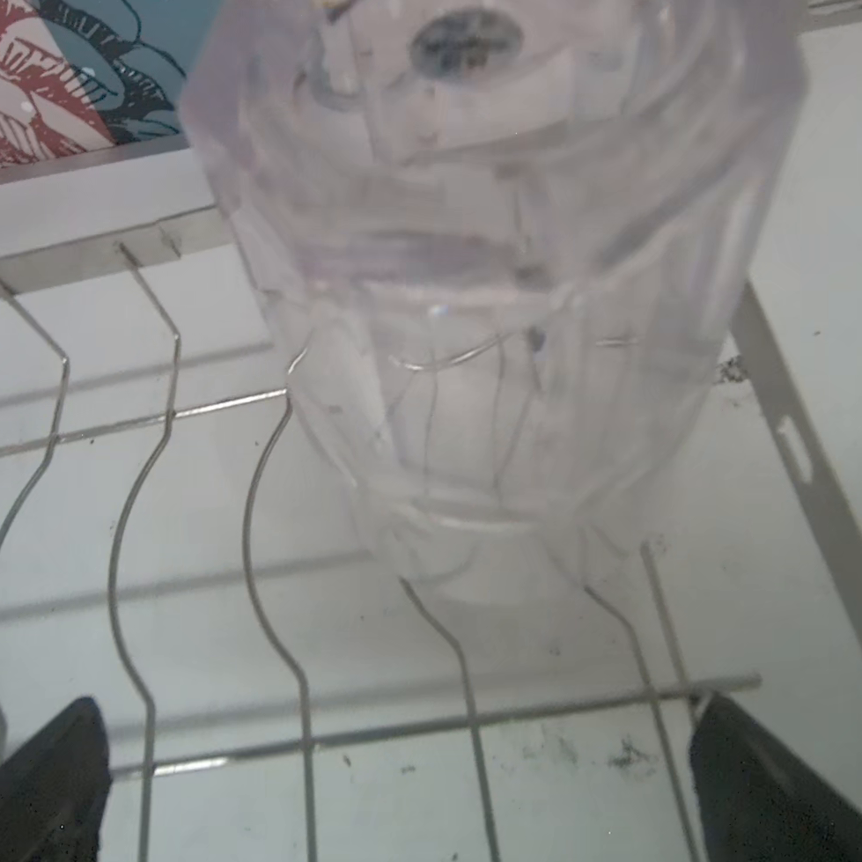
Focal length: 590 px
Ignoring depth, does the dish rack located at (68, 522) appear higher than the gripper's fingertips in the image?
Yes.
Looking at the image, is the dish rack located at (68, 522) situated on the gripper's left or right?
The answer is left.
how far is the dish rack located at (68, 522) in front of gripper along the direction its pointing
Still 101 mm.
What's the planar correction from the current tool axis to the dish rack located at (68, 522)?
It's 112 mm to the left and 42 mm down.
